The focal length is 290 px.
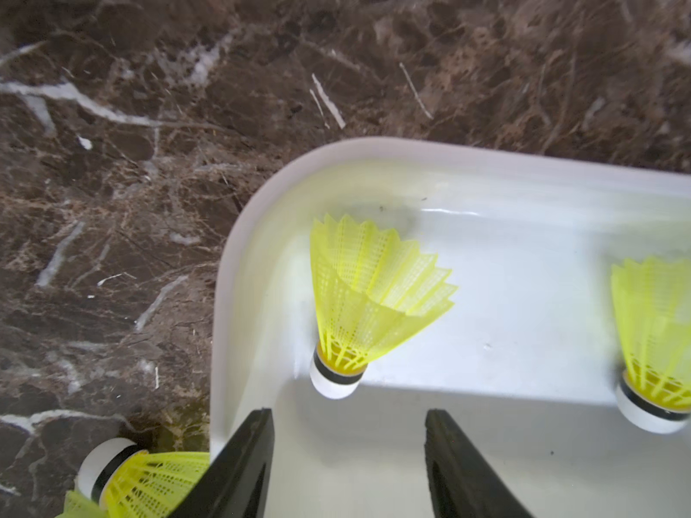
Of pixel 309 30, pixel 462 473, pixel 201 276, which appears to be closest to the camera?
pixel 462 473

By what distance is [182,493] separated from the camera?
0.134 m

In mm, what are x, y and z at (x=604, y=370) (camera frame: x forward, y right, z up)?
(161, 145, -58)

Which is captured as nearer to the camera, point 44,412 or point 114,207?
point 114,207

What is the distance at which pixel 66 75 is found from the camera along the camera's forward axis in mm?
136

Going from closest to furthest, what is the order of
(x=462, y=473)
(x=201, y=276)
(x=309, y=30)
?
(x=462, y=473), (x=309, y=30), (x=201, y=276)

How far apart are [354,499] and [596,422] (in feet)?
0.475

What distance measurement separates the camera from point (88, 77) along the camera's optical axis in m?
0.136

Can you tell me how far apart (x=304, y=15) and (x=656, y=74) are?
169 millimetres

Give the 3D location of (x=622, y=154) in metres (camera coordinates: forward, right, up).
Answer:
(0.144, 0.139, 0.049)

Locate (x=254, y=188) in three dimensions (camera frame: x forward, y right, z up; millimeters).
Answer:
(146, -46, 33)

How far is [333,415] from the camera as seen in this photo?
0.538ft

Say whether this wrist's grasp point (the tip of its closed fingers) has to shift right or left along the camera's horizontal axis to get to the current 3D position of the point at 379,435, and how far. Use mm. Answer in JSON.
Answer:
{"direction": "right", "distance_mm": 19}

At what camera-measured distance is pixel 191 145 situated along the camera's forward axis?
0.142 meters

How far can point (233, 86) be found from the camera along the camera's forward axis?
0.137 m

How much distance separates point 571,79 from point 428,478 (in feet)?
0.569

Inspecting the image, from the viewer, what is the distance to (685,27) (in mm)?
134

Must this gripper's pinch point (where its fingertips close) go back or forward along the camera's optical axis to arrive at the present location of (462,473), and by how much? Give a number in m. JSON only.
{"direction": "back", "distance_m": 0.029}

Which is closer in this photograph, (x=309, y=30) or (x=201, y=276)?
(x=309, y=30)

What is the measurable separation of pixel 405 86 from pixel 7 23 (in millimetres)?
183

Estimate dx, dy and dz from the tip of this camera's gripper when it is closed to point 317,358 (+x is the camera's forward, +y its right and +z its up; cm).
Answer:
(4.0, -1.4, 0.7)

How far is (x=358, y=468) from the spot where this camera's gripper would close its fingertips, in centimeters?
8.8

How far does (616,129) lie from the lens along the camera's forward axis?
0.465ft

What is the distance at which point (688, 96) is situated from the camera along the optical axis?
13.9 centimetres

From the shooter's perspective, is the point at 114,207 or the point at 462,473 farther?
the point at 114,207

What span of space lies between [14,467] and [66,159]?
17.6 centimetres

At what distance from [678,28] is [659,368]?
0.148 m
